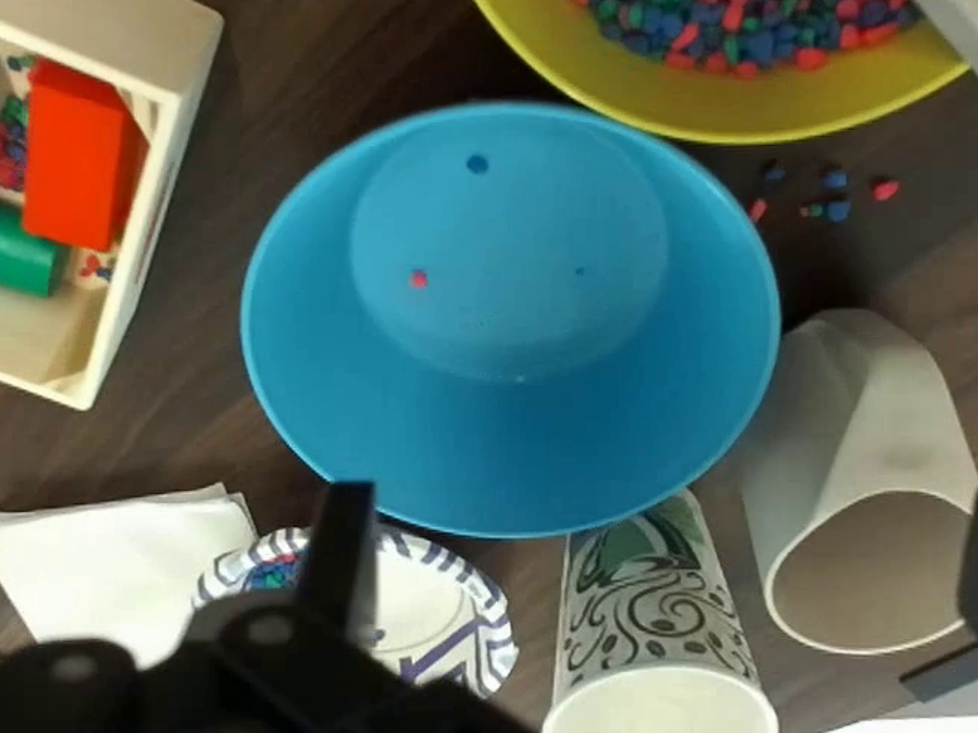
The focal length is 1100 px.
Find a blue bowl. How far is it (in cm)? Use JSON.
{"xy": [515, 444], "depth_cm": 43.3}
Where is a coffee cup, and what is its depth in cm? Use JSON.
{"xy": [648, 614], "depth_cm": 41.1}
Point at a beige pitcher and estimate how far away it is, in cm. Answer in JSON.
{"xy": [865, 487], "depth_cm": 35.2}
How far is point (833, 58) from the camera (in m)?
0.313
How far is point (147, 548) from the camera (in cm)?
50.8
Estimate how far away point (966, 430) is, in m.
0.464
